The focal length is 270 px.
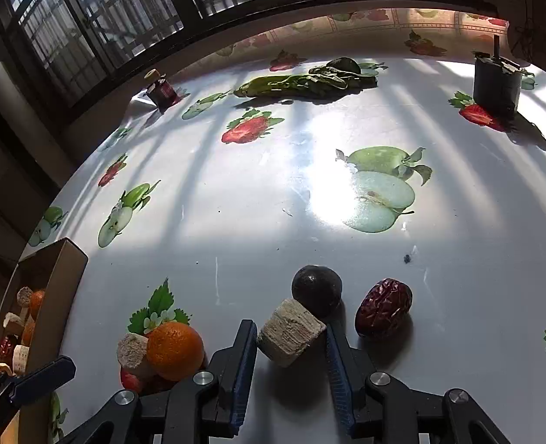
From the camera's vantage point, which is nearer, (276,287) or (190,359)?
(190,359)

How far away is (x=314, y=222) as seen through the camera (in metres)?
0.170

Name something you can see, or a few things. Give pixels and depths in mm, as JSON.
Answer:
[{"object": "red date", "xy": [383, 308], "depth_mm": 103}, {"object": "dark round fruit", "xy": [317, 291], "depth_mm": 117}]

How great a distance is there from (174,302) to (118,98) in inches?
62.48

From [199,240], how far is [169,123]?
337 millimetres

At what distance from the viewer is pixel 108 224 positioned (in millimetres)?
275

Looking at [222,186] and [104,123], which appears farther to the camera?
[104,123]

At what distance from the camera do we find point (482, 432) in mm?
37

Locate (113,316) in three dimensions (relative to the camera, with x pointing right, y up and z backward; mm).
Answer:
(-130, -71, -177)

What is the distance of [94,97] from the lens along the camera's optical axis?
4.340 feet

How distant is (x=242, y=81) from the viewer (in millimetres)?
456

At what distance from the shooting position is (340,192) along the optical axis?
0.180 meters

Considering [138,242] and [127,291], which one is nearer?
[127,291]

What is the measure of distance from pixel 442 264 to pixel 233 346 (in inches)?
4.49

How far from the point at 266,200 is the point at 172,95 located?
509 mm

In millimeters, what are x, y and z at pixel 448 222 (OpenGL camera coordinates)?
(106, 3, -137)

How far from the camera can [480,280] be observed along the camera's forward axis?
0.107 m

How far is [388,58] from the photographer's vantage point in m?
0.353
